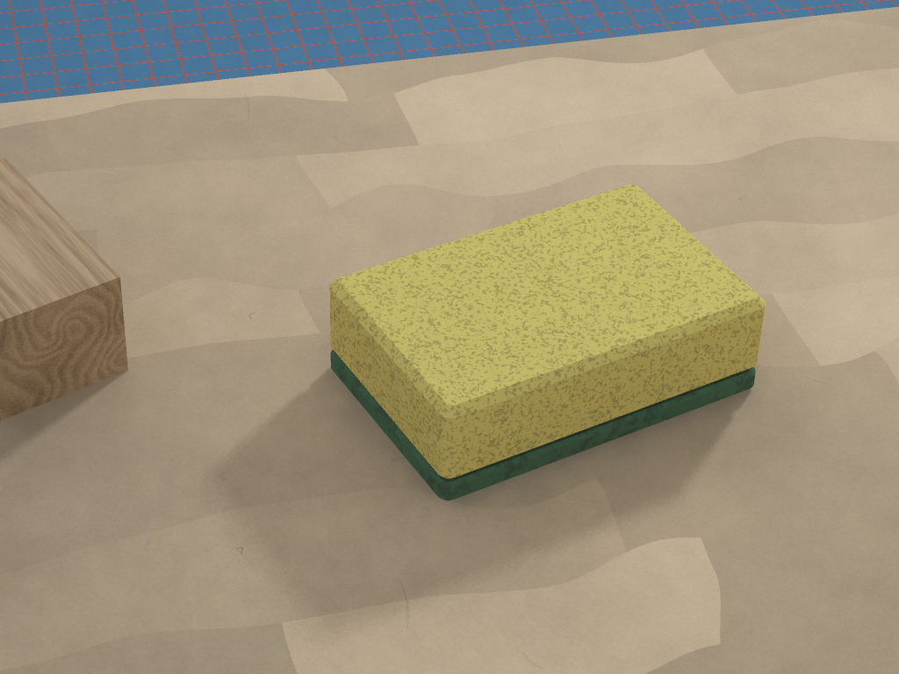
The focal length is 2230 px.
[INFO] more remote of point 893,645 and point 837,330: point 837,330
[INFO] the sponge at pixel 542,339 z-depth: 0.53m
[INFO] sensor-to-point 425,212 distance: 0.62m
